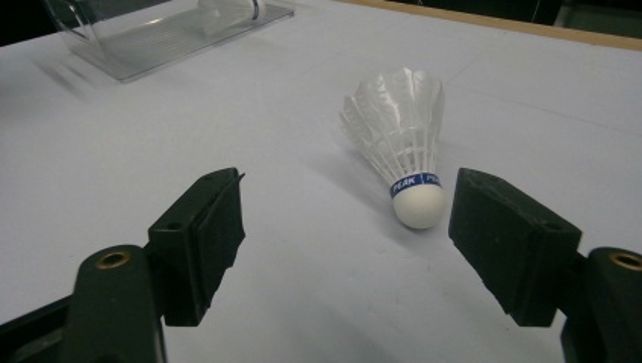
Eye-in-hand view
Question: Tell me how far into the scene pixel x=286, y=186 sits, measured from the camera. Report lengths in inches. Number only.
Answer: 7.9

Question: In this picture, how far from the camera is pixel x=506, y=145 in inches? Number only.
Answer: 8.3

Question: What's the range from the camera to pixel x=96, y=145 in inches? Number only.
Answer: 9.6

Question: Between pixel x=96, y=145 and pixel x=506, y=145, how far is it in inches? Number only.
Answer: 11.4

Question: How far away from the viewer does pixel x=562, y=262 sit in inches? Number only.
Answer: 2.8

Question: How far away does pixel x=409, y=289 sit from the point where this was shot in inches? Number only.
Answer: 5.7

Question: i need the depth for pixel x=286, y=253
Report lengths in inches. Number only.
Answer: 6.5

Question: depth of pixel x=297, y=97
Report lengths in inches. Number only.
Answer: 10.9

